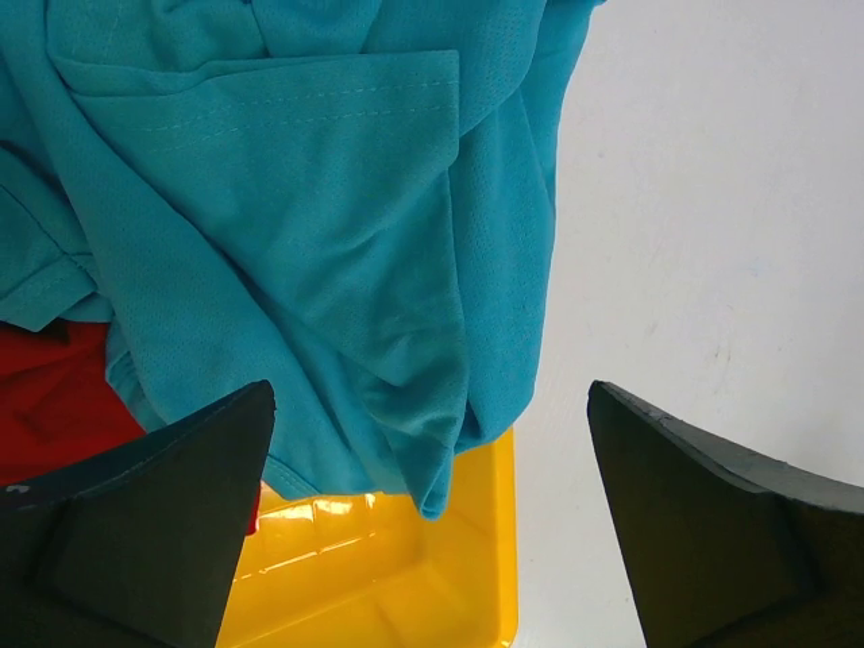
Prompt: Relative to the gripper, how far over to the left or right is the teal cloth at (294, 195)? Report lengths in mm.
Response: 42 millimeters left

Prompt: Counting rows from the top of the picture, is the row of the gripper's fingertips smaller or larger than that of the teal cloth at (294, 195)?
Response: larger

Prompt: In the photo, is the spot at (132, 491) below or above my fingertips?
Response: below

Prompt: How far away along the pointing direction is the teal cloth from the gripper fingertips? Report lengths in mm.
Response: 59 millimeters

